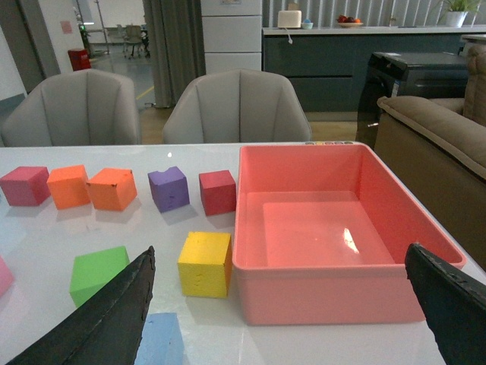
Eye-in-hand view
In this wrist-cam shot, is the yellow cube at (205, 264) right of the fingers? (yes/no)
Answer: no
Would the gripper still be short of the yellow cube at (205, 264) after advancing 10 cm in the direction it points? (yes/no)
Answer: yes
In this wrist-cam shot, should you move up or down to point straight at the yellow cube at (205, 264)?
Answer: down
